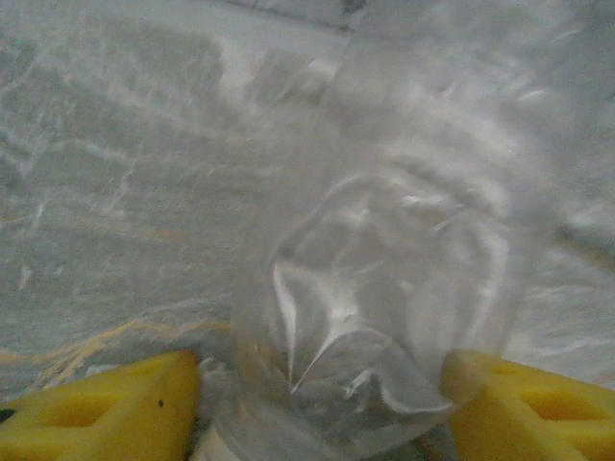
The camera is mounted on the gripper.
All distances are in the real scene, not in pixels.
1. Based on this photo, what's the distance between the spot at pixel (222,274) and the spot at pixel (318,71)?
About 7.0 cm
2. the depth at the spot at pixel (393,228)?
About 10.5 cm
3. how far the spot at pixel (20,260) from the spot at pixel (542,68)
About 17.4 cm
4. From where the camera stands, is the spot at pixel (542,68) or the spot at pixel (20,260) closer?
The spot at pixel (20,260)
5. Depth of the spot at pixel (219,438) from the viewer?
About 9.1 cm
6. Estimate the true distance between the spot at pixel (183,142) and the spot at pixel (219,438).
About 7.9 cm
